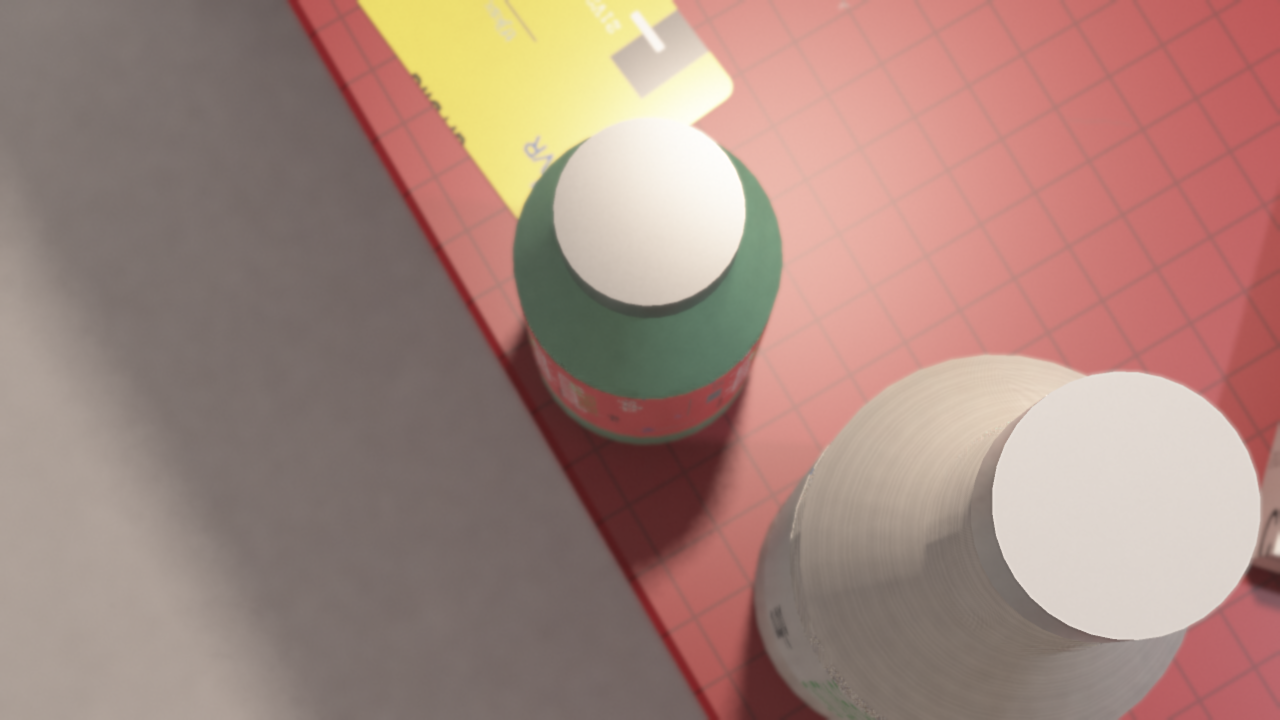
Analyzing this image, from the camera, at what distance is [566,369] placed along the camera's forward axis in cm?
42.2

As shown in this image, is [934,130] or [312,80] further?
[312,80]

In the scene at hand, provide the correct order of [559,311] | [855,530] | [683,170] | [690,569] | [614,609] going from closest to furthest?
[855,530] < [683,170] < [559,311] < [690,569] < [614,609]

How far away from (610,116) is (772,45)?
0.04m

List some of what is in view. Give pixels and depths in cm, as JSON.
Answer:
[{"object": "bottle", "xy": [1005, 545], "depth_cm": 26.8}]

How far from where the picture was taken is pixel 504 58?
0.51m

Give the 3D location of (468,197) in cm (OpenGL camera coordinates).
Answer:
(-3.6, 3.4, -50.8)

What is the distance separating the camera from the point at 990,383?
0.35m

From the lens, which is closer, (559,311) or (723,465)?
(559,311)

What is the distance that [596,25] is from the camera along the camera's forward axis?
1.682 ft

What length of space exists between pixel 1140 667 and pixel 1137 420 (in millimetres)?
83

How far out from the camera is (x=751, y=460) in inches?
19.71

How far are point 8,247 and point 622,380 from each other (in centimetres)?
79.7

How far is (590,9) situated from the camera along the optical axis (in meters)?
0.51

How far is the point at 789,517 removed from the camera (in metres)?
0.40

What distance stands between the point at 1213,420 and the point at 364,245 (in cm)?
90.1

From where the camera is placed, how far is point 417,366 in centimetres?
113.9

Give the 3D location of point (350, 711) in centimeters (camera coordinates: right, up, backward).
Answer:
(-13.4, -16.3, -111.7)
